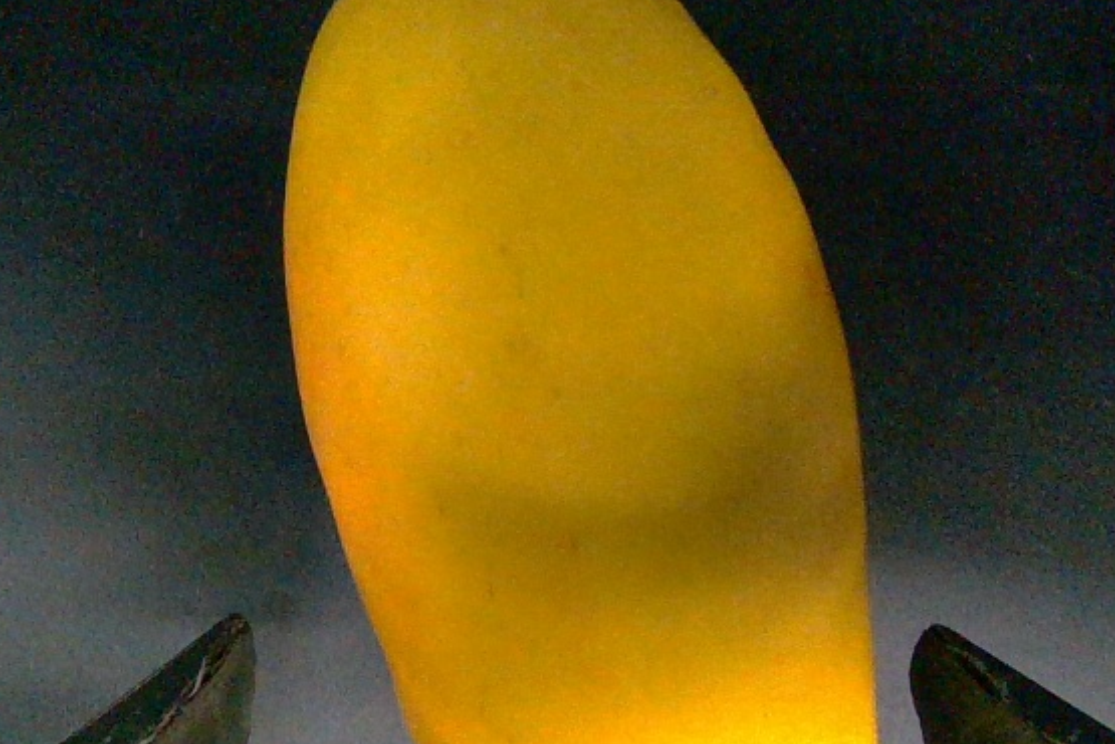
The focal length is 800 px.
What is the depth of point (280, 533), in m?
0.121
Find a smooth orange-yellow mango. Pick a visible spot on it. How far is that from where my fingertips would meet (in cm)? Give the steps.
Where the fingertips would meet: pixel (580, 650), depth ~ 10.0 cm
Smooth orange-yellow mango: pixel (577, 481), depth ~ 6.7 cm
Forward = object depth - fingertip depth = 6.7 - 10.0 = -3.3 cm
Right of the fingertips ~ -0.3 cm
Down from the fingertips ~ -2.2 cm
Distance = sqrt(forward**2 + right**2 + down**2) = sqrt((-3.3)**2 + (-0.3)**2 + (-2.2)**2) = 4.0 cm
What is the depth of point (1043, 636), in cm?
13.7
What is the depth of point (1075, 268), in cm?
13.3
